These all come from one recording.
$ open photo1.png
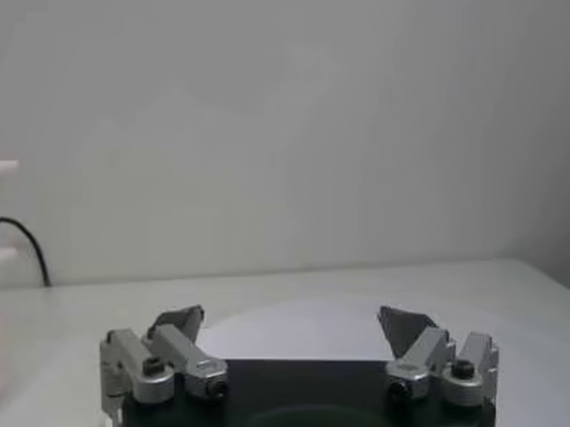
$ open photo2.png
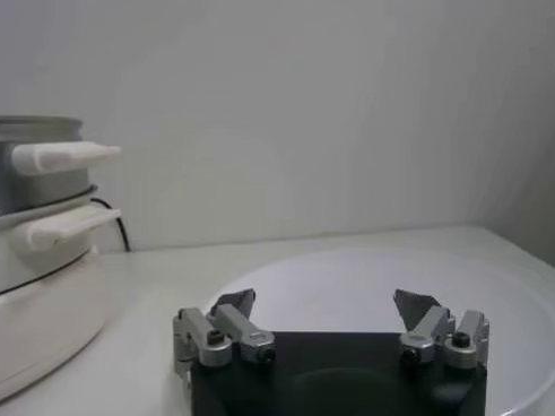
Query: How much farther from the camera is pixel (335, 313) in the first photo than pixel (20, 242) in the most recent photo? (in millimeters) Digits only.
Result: 148
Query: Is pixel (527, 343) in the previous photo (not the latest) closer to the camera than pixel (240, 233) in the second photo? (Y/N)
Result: Y
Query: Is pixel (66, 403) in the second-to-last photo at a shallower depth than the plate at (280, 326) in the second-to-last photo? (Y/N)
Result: Y
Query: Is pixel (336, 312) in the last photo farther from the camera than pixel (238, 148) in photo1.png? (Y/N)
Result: N
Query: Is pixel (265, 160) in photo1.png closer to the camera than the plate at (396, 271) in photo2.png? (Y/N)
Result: N
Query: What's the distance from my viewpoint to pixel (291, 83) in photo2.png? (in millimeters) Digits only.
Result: 617
